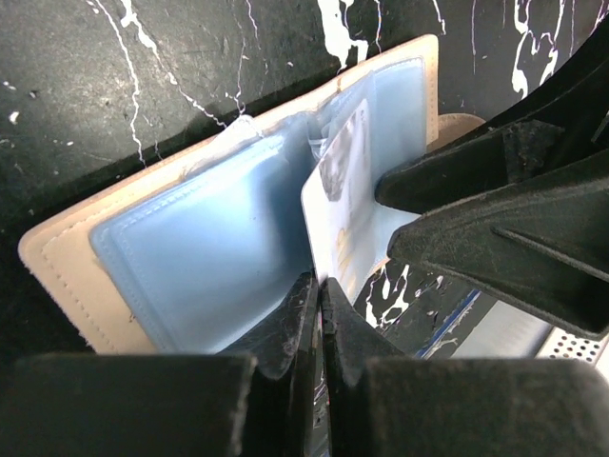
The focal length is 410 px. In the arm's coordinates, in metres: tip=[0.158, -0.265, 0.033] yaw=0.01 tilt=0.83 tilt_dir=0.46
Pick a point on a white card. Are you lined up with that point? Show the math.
White card: at (339, 224)
Going straight down, the gripper lands at: (284, 259)
Gap right in the picture ≈ 0.013 m
Gap up in the picture ≈ 0.018 m
Picture right, in the arm's axes = (cos(yaw), sin(yaw)) = (cos(0.01), sin(0.01)) = (1.000, 0.010)
Picture up, in the arm's axes = (-sin(yaw), cos(yaw)) = (-0.010, 1.000)
Move = gap right × picture right + gap up × picture up = 0.013 × (1.000, 0.010) + 0.018 × (-0.010, 1.000) = (0.013, 0.018) m
Goal = tip + move = (0.158, -0.265) + (0.013, 0.018) = (0.171, -0.247) m
Distance to move = √(0.013² + 0.018²) = 0.022 m
Lined up (within 0.02 m)? 0.022 ≥ 0.02, so no
